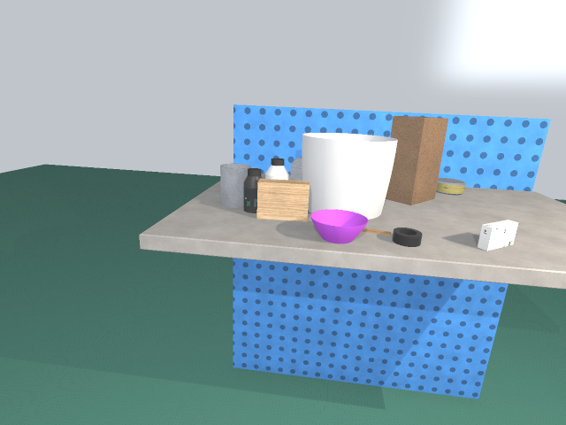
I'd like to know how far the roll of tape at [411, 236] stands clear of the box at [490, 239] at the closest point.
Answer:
10 centimeters
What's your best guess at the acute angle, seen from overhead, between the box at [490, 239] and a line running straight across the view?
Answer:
28 deg
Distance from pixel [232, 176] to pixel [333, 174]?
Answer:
22 centimeters
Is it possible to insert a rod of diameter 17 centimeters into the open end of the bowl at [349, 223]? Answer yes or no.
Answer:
no
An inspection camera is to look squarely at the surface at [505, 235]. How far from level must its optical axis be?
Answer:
0 deg
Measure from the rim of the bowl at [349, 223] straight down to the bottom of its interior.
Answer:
3 centimeters
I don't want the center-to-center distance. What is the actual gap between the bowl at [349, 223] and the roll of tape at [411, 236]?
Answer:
5 centimeters
